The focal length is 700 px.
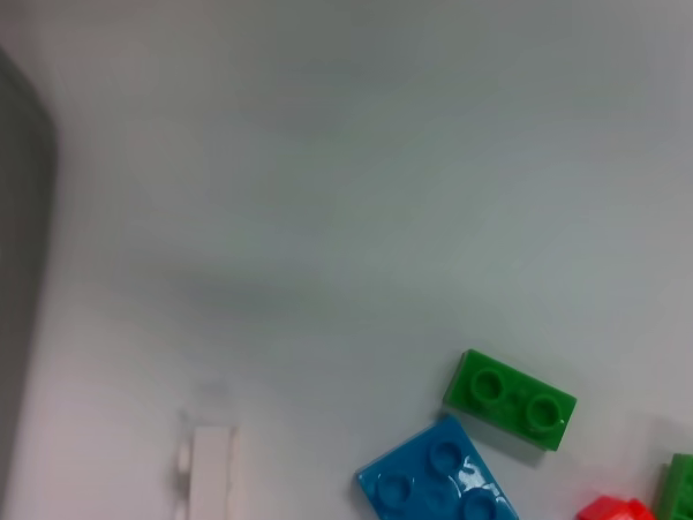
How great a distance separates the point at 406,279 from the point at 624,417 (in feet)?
0.231

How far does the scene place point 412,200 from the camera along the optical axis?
8.16 inches

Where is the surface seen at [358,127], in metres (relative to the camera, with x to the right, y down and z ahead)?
(0.003, -0.040, 0.212)

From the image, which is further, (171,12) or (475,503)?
(171,12)

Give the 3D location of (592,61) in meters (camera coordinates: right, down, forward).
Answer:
(0.074, -0.060, 0.216)

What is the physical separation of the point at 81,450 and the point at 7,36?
5.03 inches

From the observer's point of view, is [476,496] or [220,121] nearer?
[476,496]

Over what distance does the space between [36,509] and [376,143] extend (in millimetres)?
139

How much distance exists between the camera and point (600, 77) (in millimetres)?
215

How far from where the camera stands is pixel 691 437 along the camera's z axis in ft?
0.635

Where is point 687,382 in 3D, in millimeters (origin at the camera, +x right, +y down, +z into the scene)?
(94, 34, 196)

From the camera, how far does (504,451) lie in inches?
7.59

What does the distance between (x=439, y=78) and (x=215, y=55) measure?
0.069 metres

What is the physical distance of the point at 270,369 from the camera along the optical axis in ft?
0.647

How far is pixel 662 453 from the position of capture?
0.632 feet

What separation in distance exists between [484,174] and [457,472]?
8.6 centimetres

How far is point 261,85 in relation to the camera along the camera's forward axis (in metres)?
0.215

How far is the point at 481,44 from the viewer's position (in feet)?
0.714

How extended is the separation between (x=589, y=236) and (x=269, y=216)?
9.3 centimetres

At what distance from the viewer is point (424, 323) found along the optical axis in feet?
0.656

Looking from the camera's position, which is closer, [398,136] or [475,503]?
[475,503]
